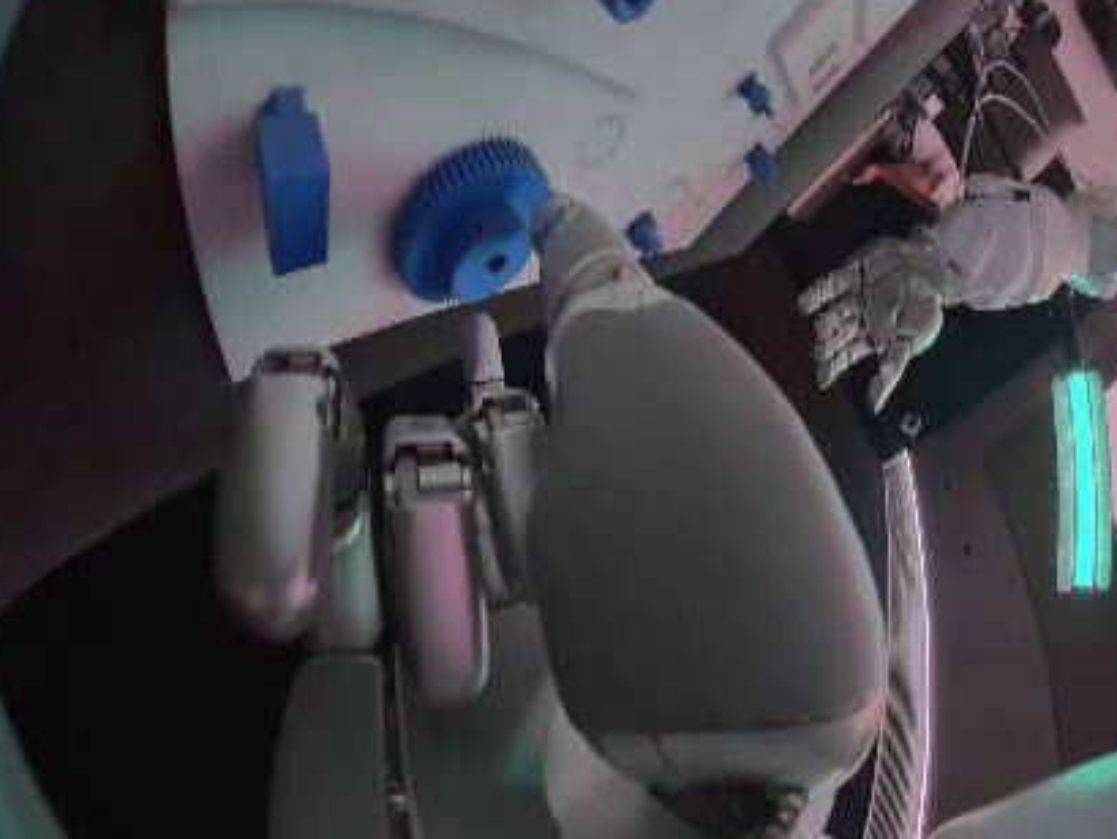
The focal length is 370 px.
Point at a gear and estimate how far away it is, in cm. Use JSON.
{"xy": [469, 219], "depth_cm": 11.5}
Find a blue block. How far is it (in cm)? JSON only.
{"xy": [284, 175], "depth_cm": 5.0}
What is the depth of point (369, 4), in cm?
5.3
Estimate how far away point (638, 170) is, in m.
0.19
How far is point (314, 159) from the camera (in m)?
0.05
